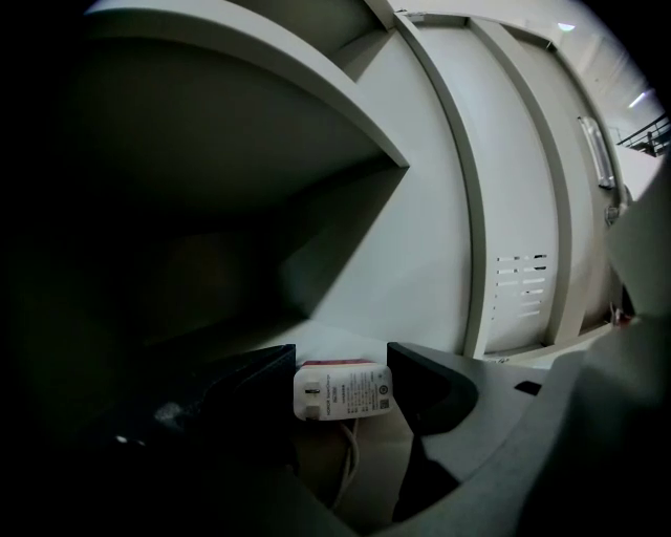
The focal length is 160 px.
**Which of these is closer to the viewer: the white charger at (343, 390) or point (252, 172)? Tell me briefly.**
I'd say the white charger at (343, 390).

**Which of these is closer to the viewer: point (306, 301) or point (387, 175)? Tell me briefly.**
I'd say point (387, 175).

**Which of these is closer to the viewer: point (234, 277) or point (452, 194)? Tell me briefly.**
I'd say point (452, 194).

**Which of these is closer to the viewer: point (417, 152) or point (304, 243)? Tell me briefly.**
I'd say point (417, 152).

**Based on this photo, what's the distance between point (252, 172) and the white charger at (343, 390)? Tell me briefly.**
Straight line: 0.176 m.

